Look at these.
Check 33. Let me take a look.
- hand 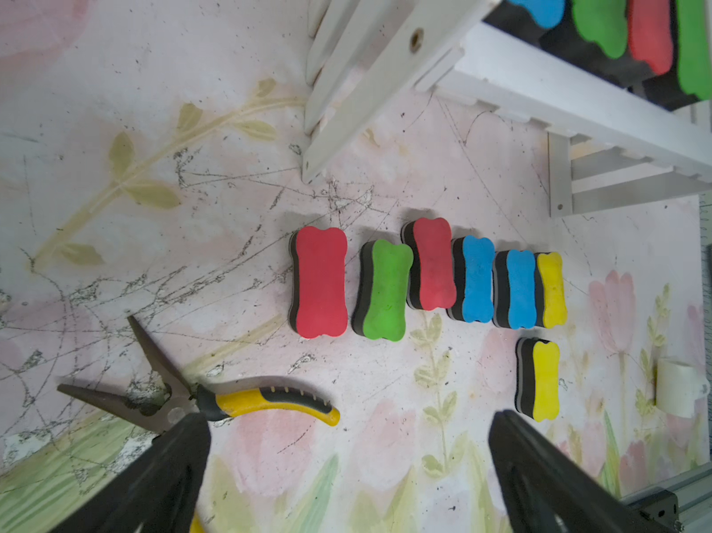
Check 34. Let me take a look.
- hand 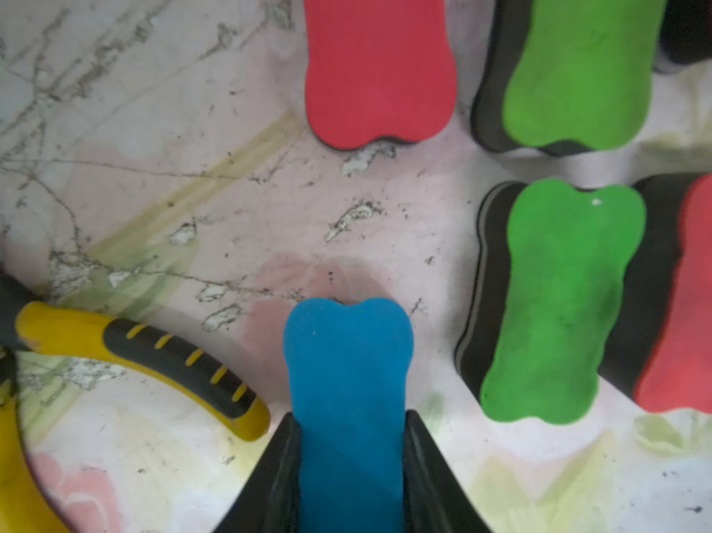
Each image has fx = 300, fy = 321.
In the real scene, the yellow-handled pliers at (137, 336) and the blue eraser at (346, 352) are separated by 68 mm, point to point.
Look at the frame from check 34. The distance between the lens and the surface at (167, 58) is 86 mm.
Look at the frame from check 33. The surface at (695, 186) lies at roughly 239 mm from the camera.
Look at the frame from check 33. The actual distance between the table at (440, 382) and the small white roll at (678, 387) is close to 363 mm.
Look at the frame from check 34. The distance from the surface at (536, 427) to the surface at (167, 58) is 178 mm.
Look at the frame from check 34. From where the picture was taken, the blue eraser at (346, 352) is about 86 mm away.
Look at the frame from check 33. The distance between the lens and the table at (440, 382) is 272 mm.
